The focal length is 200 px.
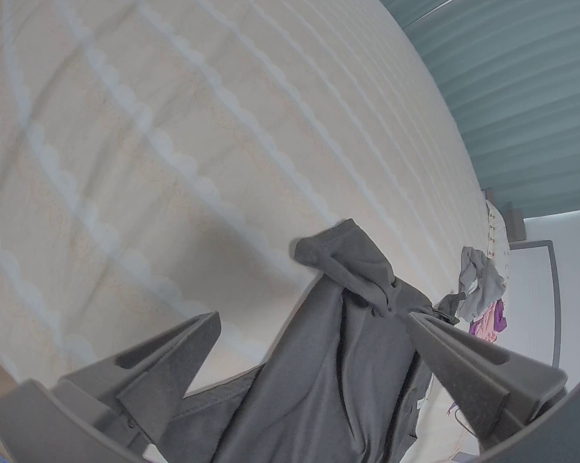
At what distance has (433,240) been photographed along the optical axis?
368 millimetres

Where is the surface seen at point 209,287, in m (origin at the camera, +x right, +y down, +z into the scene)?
(-0.062, 0.043, 0.150)

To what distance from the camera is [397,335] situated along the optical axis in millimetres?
263

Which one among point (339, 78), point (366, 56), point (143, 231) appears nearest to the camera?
point (143, 231)

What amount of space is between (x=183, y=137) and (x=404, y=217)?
0.324 metres

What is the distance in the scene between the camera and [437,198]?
41.0 centimetres

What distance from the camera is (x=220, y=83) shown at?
164 millimetres

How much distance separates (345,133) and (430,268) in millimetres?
311

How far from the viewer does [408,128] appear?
37.1 centimetres

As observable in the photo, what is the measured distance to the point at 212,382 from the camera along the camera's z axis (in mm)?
139

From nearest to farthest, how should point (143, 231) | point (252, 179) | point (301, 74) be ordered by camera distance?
point (143, 231)
point (252, 179)
point (301, 74)

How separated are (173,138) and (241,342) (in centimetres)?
17.3

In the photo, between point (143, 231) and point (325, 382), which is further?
point (325, 382)

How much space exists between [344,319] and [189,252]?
0.169 m

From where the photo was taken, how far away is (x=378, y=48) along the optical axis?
37.5 cm

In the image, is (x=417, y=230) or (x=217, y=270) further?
(x=417, y=230)

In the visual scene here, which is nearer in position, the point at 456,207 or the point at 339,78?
the point at 339,78

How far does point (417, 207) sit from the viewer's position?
1.116ft

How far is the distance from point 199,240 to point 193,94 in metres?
0.128

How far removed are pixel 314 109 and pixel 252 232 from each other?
0.171 meters

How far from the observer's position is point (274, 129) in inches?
7.57

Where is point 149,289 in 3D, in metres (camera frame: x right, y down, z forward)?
(-0.100, 0.041, 0.129)

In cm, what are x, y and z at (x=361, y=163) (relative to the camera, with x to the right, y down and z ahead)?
(9.7, -9.4, 26.0)
